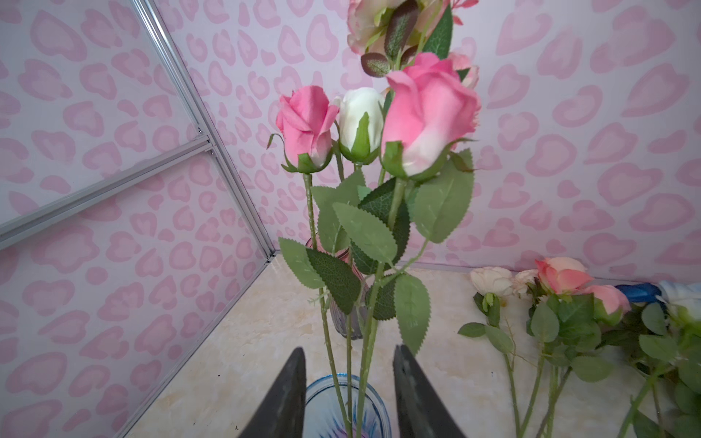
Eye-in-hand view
<question>Compute the distance between the fingertips and the pale green stem @ 312,230. Reply in plain English.</question>
<answer>The pale green stem @ 312,230 is 133 mm away.</answer>
<question>For a student exercise: find the displacement, in the gripper frame, from the fingertips to the vase @ 322,411. Reply in plain English.</question>
<answer>Approximately 23 mm left, 178 mm down and 74 mm forward.</answer>
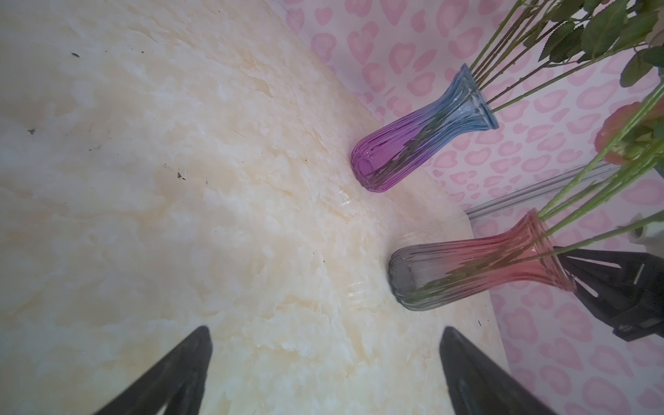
<question>Compute the distance between the fingertips and the vase @ 395,149. Reply in plain English.</question>
<answer>The vase @ 395,149 is 362 mm away.</answer>
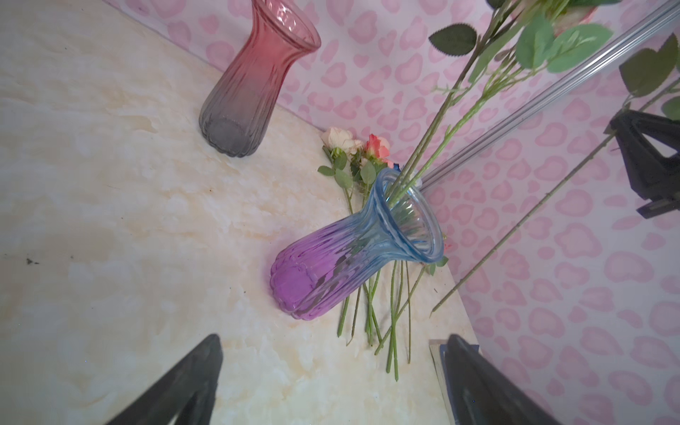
<question>Compute the distance between the fingertips and the purple-blue vase @ 324,266. Reply in plain English.</question>
<answer>The purple-blue vase @ 324,266 is 189 mm away.</answer>
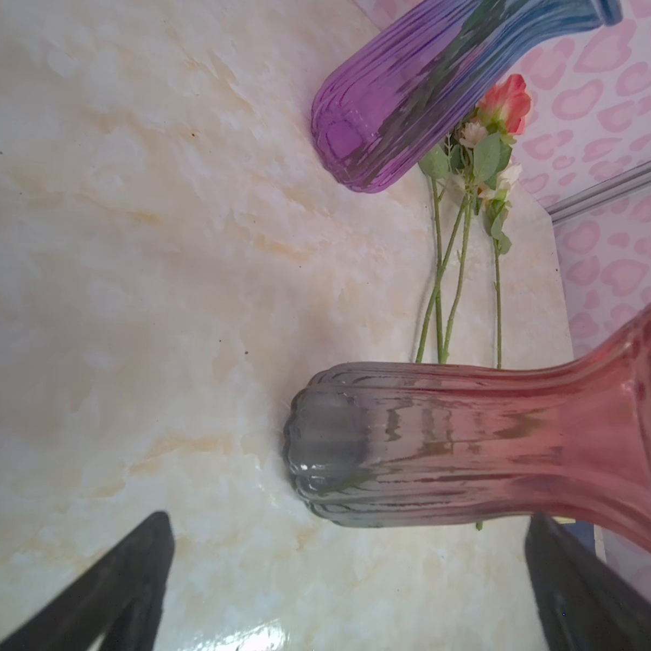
<question>Compute the distance between the fingertips and the vase @ 595,439. Reply in plain English.</question>
<answer>The vase @ 595,439 is 94 mm away.</answer>
